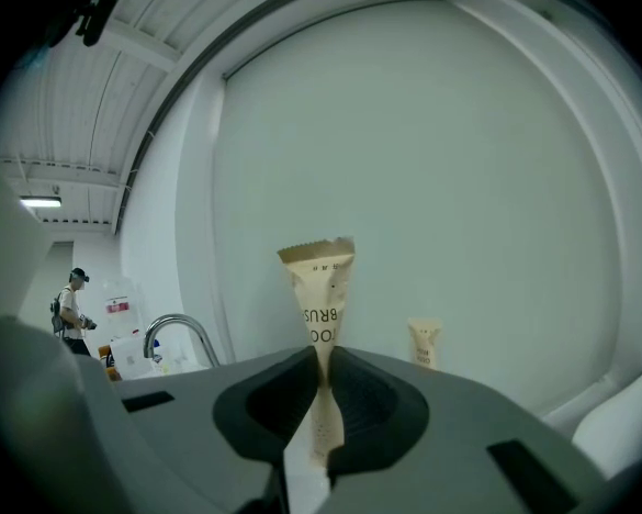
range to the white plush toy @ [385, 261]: not in frame
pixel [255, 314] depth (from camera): 20.5 inches
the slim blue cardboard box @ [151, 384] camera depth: not in this picture
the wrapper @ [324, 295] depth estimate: 4.0 inches
